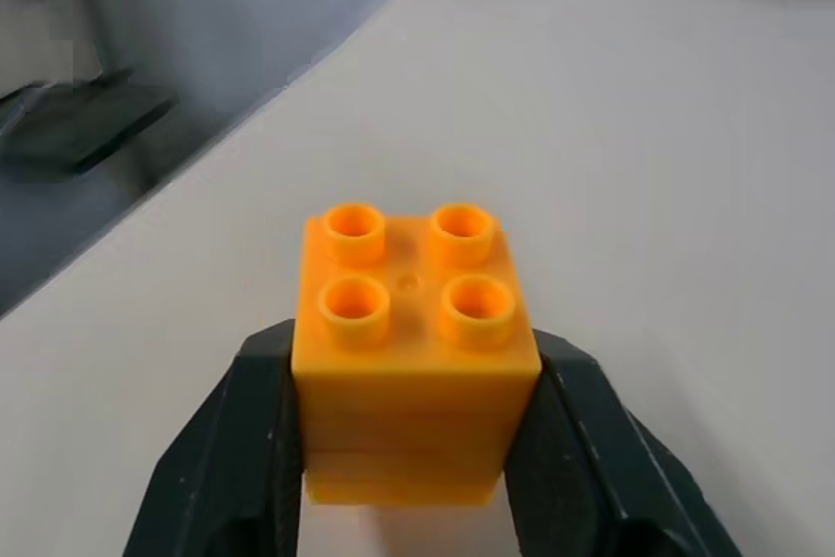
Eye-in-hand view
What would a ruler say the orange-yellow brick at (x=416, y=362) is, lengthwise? 5 cm.
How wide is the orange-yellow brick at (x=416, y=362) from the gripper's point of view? 3 cm.
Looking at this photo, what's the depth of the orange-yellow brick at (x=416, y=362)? 7 cm.
